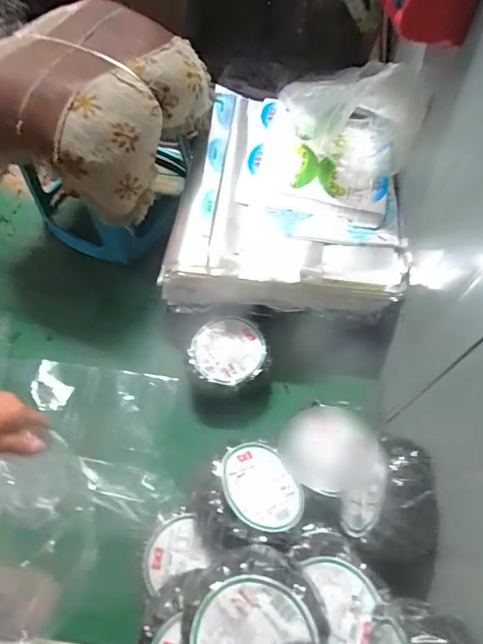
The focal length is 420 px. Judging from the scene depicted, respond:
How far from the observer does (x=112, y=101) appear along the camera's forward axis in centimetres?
78.5

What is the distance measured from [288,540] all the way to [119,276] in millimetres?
746

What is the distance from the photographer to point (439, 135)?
0.762 m

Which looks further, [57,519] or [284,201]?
[284,201]

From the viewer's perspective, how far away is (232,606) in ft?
1.708

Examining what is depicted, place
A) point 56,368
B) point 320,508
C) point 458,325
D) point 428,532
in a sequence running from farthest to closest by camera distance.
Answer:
point 56,368
point 320,508
point 458,325
point 428,532

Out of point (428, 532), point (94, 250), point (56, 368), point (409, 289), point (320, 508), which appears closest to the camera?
point (428, 532)

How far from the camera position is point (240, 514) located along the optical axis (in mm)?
650

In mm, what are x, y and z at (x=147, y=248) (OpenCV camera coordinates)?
(-236, -183, 1056)

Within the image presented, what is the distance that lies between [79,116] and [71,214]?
0.425m

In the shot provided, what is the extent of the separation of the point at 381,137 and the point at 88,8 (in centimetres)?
69.5

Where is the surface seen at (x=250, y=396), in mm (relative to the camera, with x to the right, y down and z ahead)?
(17, 152, 860)

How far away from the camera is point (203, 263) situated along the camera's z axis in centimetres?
87.2

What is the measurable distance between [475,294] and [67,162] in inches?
28.70

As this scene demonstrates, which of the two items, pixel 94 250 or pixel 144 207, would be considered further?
pixel 94 250

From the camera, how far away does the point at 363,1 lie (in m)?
1.283

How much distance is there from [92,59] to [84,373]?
2.100ft

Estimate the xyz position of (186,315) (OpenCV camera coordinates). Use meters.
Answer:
(-0.135, -0.016, 1.026)

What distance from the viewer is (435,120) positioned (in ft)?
2.503

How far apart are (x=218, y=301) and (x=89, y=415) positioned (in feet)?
1.226

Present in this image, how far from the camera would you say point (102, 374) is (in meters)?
0.957

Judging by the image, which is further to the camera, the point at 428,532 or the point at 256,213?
the point at 256,213

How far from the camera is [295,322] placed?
101.3 cm
